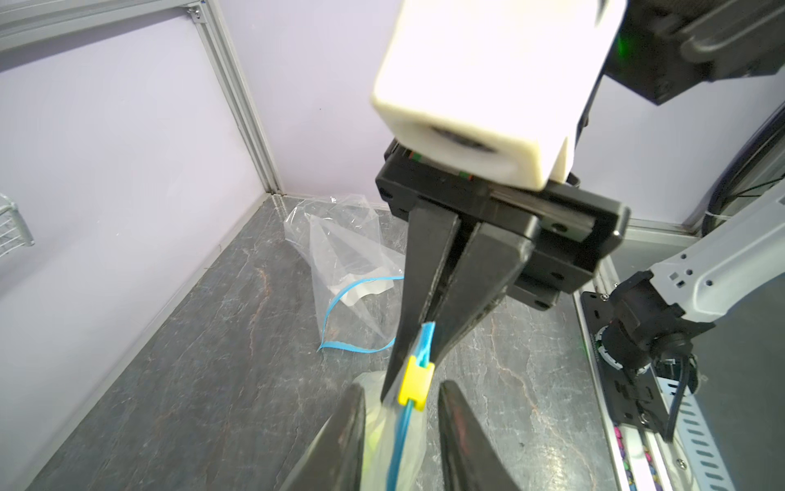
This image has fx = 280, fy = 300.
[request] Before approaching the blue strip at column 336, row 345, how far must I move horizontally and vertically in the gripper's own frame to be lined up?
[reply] Left 9.5 cm, down 25.0 cm
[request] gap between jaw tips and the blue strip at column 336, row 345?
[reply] About 37.5 cm
